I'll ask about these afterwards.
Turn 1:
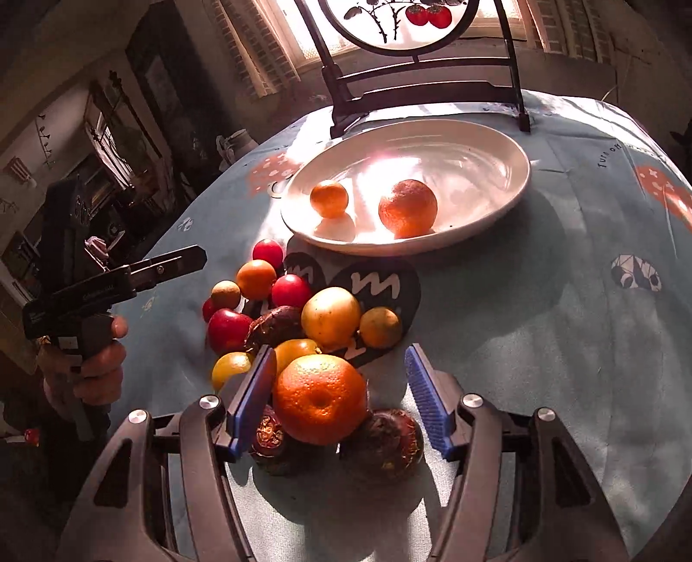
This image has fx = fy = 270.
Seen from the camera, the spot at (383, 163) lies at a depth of 303 millimetres.
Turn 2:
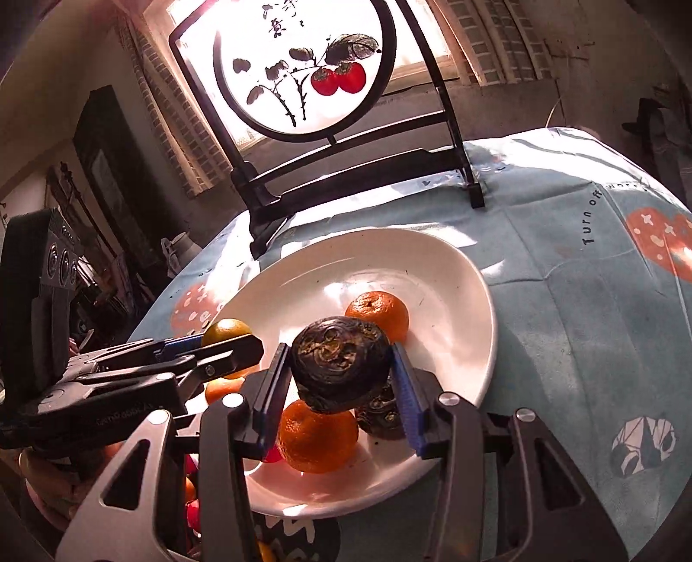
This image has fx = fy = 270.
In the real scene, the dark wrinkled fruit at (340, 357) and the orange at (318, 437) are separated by 46 millimetres, point to point.
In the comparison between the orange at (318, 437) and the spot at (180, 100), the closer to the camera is the orange at (318, 437).
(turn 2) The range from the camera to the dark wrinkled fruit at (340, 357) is 105 millimetres.
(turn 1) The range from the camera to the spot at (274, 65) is 877 millimetres.
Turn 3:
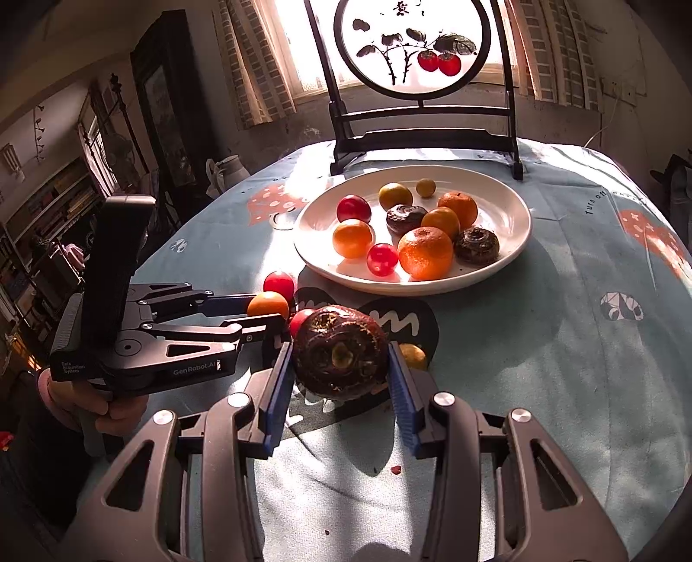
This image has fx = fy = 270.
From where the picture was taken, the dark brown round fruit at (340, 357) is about 107 millimetres away.
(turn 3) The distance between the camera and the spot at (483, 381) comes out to 146 millimetres.
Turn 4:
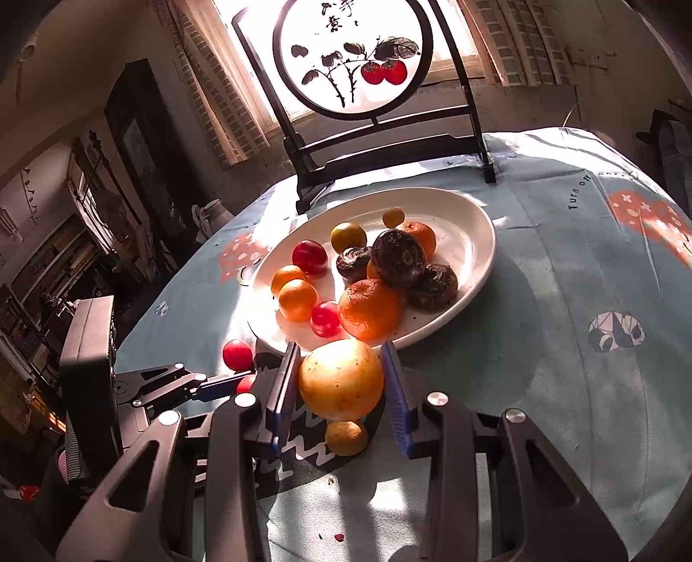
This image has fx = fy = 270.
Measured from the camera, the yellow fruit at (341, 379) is 101 millimetres away.
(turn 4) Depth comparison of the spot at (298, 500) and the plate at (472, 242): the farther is the plate at (472, 242).
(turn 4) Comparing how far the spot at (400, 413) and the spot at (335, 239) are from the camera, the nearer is the spot at (400, 413).
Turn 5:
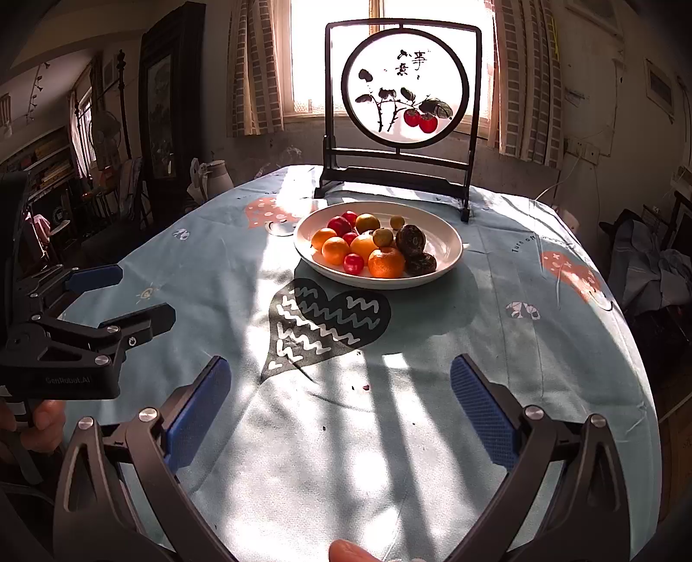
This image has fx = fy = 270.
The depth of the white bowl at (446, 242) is 405 millimetres.
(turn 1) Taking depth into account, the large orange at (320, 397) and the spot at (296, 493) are 74 millimetres apart.
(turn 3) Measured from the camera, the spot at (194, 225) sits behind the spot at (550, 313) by 289 millimetres.
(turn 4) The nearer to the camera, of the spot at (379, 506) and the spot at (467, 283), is the spot at (379, 506).
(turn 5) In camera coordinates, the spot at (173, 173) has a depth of 1376 millimetres.
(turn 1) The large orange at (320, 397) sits 107 millimetres from the camera.
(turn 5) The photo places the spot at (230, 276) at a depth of 363 millimetres.
